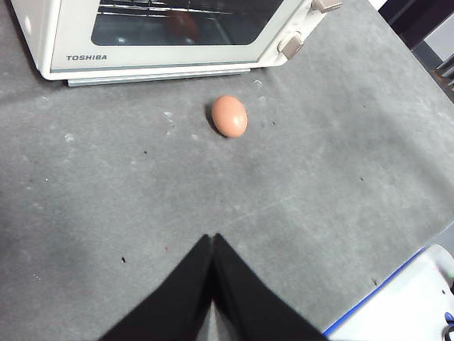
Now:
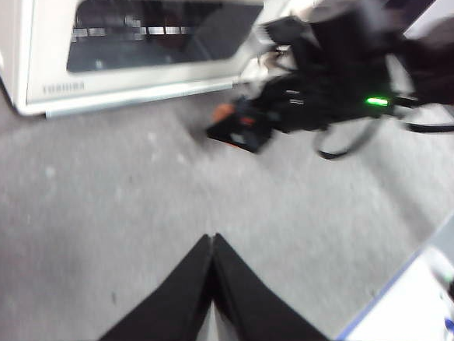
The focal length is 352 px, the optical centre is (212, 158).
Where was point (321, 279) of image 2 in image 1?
[325, 263]
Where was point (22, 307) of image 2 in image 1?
[37, 260]
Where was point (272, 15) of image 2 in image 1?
[294, 0]
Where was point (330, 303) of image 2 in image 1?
[332, 286]
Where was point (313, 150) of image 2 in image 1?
[326, 139]
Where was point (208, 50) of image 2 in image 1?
[228, 34]
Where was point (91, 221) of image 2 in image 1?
[105, 187]
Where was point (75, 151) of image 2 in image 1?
[94, 121]
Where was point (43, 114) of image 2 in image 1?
[66, 82]
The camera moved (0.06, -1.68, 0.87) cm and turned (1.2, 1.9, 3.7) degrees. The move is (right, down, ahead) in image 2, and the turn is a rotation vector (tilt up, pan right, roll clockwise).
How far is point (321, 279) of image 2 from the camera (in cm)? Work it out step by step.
Same point in image 1: (325, 263)
Lens distortion: small
Corrected for the turn = (325, 263) rotated by (-1.2, -1.9, -3.7) degrees = (320, 263)
Shift in y = 263 − 279 = -16 px
Pixels from centre = 263 − 158 = 105 px
Depth = (focal length × move down − pixels from centre × move ahead) ÷ shift = (352 × (-1.68) − 105 × 0.87) ÷ (-16) = (-591.36 − 91.35) ÷ (-16) = -682.71 ÷ (-16) = 42.7 cm
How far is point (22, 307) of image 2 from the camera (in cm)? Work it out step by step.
Same point in image 1: (37, 260)
Lens distortion: small
Corrected for the turn = (37, 260) rotated by (-1.2, -1.9, -3.7) degrees = (28, 282)
Shift in y = 282 − 307 = -25 px
Pixels from centre = 282 − 158 = 124 px
Depth = (focal length × move down − pixels from centre × move ahead) ÷ shift = (352 × (-1.68) − 124 × 0.87) ÷ (-25) = (-591.36 − 107.88) ÷ (-25) = -699.24 ÷ (-25) = 28.0 cm
